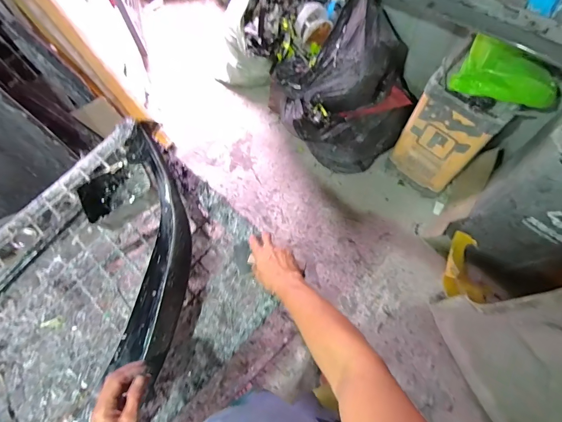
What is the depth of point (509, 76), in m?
0.952
